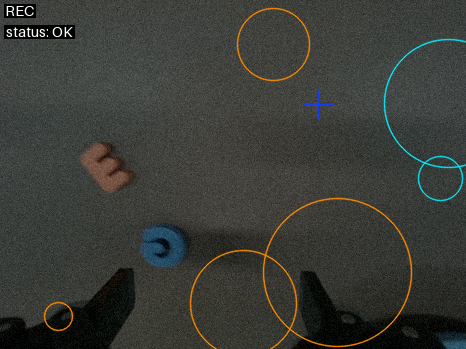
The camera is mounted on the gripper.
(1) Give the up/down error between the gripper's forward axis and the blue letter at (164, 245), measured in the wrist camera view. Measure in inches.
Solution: up: 0.4 inches
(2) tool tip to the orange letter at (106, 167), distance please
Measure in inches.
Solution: 4.2 inches
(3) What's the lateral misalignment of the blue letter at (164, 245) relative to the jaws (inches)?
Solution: left: 1.6 inches
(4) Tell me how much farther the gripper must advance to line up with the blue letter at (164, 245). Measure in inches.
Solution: 1.6 inches
